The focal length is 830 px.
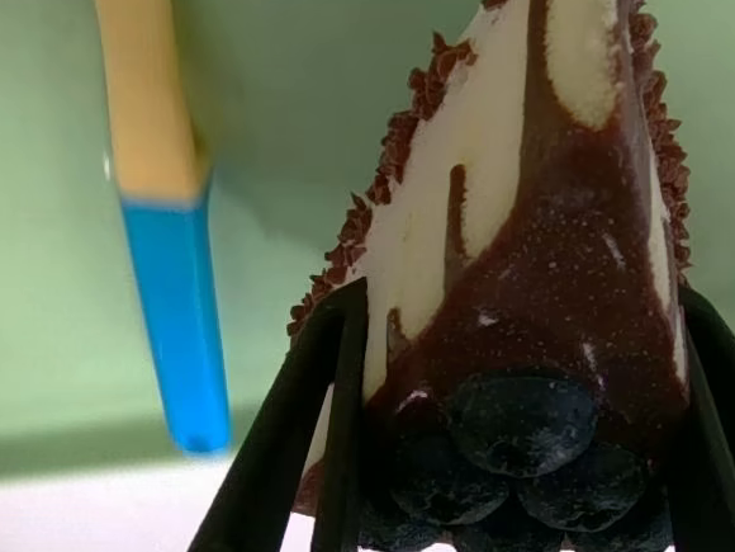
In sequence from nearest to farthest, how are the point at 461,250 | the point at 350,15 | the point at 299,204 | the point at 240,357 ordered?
1. the point at 461,250
2. the point at 350,15
3. the point at 299,204
4. the point at 240,357

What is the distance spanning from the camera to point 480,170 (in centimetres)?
8.4

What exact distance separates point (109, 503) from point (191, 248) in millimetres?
154

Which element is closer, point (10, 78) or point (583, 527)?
point (583, 527)

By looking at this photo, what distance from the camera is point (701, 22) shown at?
0.12m

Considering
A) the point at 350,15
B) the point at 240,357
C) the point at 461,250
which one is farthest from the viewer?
the point at 240,357

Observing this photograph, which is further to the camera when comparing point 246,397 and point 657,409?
point 246,397

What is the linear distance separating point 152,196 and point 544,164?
8.7 cm

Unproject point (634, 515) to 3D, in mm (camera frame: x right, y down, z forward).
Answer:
(32, 29, 94)

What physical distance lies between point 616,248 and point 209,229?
0.11 m

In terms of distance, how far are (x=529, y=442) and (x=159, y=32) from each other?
8.2cm

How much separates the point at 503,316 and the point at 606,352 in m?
0.01

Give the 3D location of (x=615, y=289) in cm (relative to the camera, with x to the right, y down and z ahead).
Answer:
(2.4, 0.1, 7.7)

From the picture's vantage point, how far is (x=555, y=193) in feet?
0.24

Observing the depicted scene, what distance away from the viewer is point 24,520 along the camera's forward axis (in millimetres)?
290

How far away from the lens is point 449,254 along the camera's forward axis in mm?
85

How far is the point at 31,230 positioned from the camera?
0.17 metres

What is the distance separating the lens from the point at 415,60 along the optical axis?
0.13 metres

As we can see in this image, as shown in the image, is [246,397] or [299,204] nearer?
[299,204]

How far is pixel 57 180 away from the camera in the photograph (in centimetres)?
16.2

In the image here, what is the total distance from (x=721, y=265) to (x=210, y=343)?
0.336 ft

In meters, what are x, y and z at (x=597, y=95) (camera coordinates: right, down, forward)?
(0.020, -0.016, 0.072)

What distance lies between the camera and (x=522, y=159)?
0.07 meters
